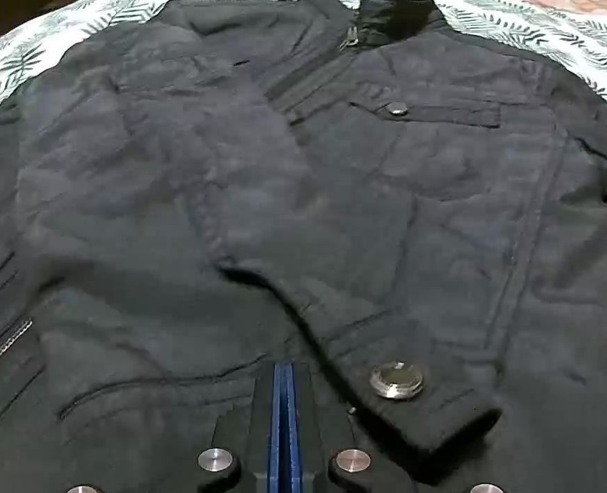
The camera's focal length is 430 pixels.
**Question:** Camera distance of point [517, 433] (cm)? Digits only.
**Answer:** 12.2

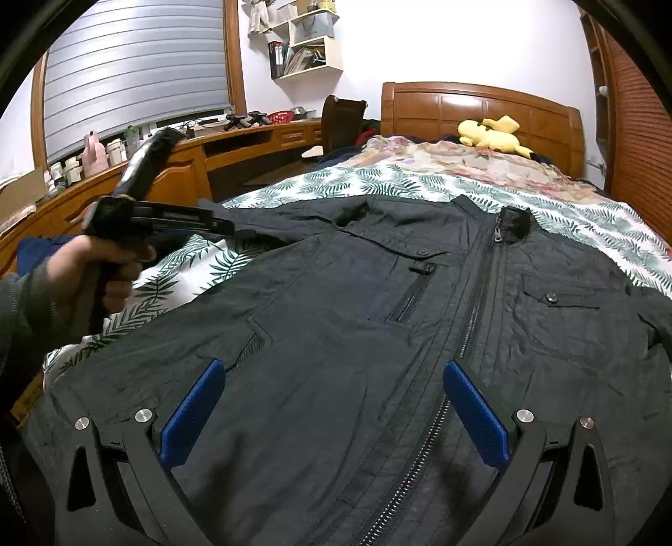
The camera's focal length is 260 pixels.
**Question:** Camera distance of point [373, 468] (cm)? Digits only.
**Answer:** 10.7

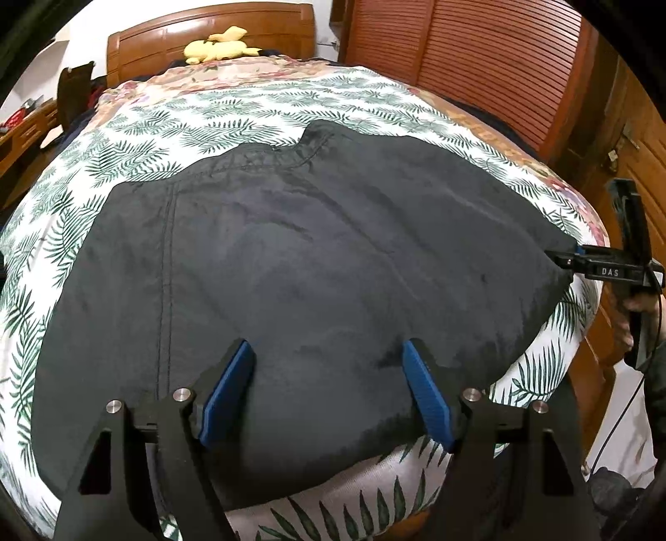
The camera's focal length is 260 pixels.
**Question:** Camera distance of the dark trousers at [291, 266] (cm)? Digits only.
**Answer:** 15.4

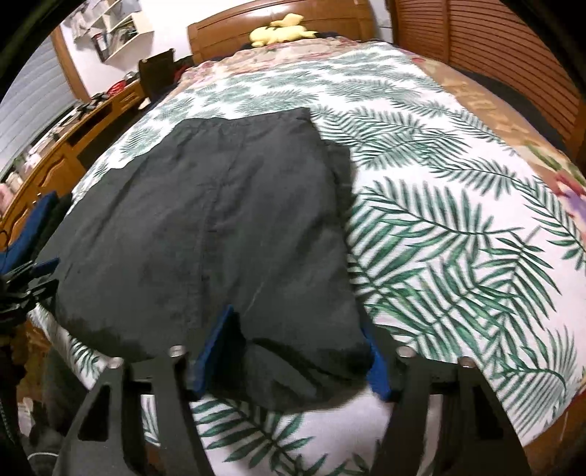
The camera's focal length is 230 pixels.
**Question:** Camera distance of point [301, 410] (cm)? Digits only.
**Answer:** 9.2

